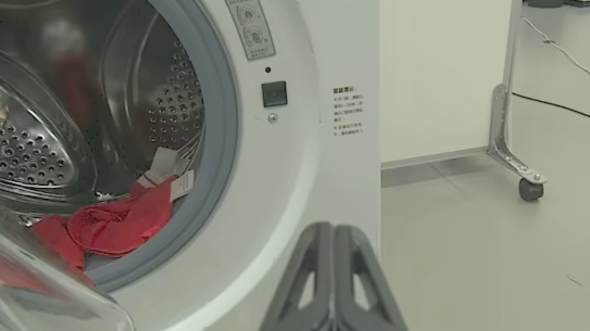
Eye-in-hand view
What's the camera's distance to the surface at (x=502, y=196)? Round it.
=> 1.13 m
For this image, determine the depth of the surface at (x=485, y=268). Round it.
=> 0.92 m
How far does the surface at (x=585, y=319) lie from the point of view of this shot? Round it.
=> 0.79 m
